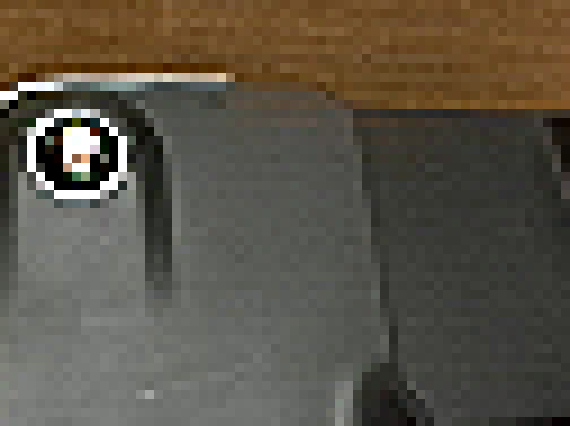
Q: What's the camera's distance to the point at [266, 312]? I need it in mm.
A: 475 mm
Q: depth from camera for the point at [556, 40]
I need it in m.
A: 0.844 m
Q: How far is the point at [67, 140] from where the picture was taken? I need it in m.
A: 0.478 m
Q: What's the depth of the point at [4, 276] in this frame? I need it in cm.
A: 45.3 cm
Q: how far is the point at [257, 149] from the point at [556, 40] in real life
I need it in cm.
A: 46.8 cm
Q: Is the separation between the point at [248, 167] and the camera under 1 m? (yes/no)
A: yes
